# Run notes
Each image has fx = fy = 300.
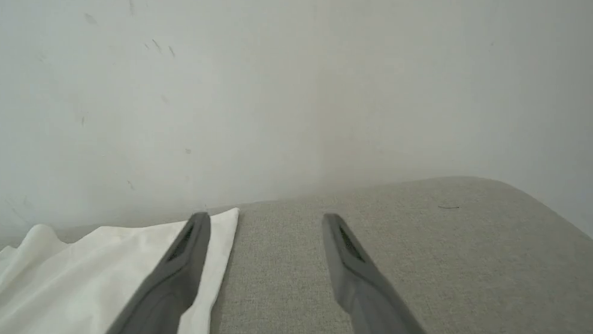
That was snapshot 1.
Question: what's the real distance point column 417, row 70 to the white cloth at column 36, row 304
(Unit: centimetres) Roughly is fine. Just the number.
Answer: 52

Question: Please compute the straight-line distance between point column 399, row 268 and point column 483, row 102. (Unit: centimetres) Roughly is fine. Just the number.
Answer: 34

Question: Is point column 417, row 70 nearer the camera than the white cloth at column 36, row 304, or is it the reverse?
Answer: white cloth at column 36, row 304

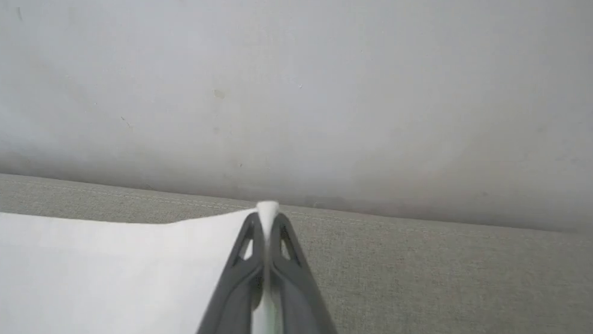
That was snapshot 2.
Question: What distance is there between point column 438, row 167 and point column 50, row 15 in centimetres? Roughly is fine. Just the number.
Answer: 34

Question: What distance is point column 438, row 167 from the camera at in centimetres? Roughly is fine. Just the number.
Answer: 28

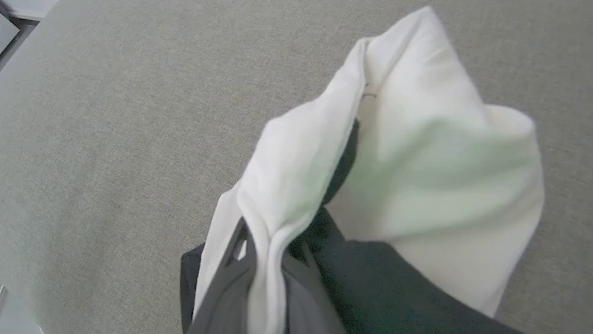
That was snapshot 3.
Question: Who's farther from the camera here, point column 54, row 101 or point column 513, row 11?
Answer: point column 54, row 101

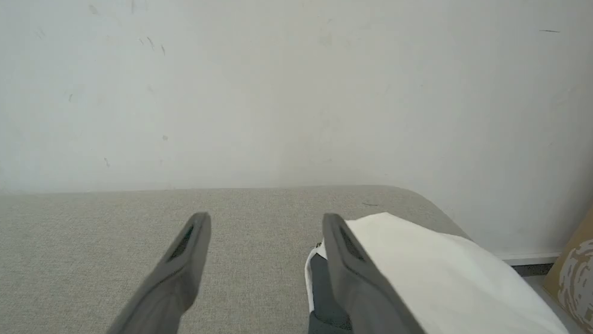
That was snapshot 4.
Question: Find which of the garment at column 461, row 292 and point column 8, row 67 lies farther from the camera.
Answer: point column 8, row 67

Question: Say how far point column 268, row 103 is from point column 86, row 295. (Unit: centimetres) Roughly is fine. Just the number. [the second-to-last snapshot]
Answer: 23

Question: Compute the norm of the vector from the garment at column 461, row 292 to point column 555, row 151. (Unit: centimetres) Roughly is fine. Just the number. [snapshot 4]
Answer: 57

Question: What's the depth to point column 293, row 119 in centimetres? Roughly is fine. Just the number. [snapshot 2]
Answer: 26

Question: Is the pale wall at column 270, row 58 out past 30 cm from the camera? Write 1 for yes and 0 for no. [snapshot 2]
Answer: 0

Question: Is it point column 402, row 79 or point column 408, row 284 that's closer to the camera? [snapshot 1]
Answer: point column 408, row 284

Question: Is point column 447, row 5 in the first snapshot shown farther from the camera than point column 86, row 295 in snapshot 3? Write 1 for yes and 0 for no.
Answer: 1

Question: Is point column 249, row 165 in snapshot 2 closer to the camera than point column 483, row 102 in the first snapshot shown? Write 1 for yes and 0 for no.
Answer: 1

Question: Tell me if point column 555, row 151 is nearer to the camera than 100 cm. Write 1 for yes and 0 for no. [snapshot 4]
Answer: 1

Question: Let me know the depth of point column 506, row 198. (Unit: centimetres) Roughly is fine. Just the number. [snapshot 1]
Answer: 33

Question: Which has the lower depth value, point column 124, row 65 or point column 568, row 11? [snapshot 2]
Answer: point column 568, row 11

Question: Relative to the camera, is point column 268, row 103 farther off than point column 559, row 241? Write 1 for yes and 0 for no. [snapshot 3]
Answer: 1

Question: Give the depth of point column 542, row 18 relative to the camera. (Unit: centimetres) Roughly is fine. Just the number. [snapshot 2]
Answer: 17

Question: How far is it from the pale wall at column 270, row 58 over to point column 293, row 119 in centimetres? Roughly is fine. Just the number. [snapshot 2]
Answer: 6

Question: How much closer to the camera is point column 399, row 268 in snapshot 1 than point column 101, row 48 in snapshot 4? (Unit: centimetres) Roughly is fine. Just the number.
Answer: 21

